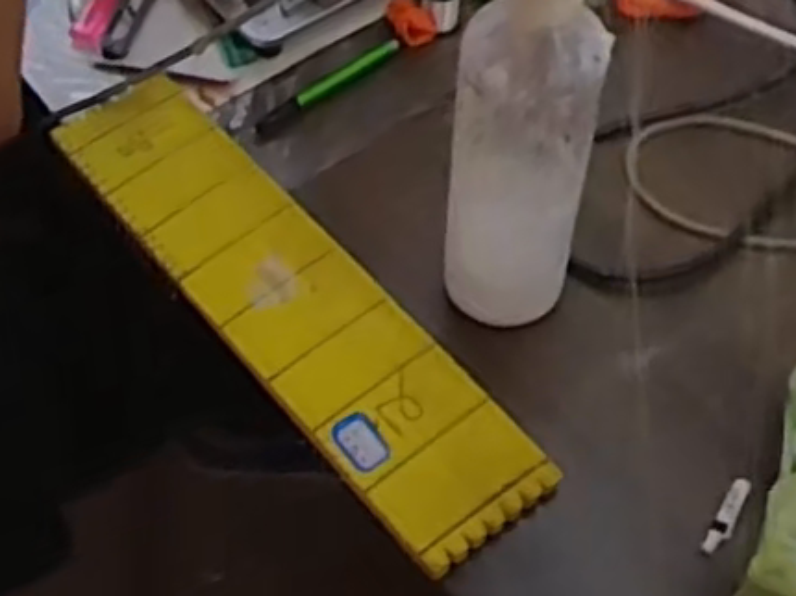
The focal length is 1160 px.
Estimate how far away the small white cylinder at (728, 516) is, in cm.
54.9
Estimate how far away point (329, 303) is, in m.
0.621
